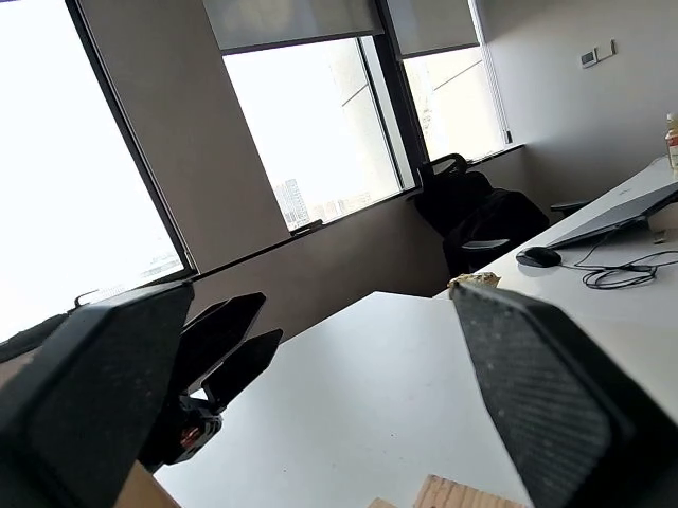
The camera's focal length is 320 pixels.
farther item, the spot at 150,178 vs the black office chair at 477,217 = black office chair at 477,217
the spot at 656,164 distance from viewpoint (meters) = 1.213
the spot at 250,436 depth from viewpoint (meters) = 0.532
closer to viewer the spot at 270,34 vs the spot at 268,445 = spot at 268,445
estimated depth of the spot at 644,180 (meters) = 1.084
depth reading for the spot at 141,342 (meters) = 0.074
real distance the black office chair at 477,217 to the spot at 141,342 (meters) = 1.763
